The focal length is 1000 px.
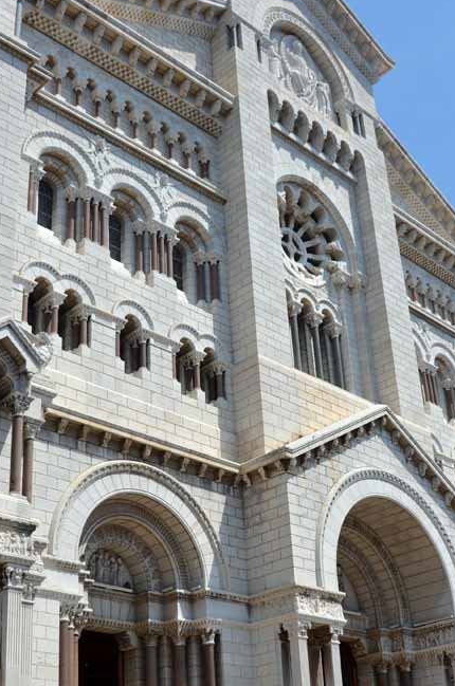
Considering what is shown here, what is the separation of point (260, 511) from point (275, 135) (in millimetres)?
13649

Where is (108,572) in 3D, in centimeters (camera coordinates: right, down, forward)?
(-272, 524, 2245)

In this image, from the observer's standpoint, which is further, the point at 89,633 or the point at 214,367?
the point at 214,367

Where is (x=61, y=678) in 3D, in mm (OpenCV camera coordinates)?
(-3235, 6544, 19075)

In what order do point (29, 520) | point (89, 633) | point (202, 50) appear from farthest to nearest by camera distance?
point (202, 50) → point (89, 633) → point (29, 520)

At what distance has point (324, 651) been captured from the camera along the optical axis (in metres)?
22.9

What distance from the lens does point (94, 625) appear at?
21.6 m

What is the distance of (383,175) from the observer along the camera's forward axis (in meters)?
36.6

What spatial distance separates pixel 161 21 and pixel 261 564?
17.2 m

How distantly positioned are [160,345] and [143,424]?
256 cm

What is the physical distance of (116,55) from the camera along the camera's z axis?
92.3ft

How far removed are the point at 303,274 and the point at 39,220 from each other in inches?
379

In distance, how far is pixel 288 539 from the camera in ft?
76.1

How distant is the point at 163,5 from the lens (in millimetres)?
31111

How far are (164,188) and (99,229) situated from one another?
3.23m

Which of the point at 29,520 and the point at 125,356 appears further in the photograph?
the point at 125,356

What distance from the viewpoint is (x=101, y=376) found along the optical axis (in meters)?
23.5

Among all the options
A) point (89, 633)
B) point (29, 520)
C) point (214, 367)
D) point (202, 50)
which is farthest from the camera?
point (202, 50)

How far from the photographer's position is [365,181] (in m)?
35.3

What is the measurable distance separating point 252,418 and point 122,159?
7841 mm

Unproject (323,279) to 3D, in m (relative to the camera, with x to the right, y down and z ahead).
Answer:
(3.07, -2.02, 32.16)

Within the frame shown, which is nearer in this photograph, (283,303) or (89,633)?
(89,633)

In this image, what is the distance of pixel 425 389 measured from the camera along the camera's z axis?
35.6 m
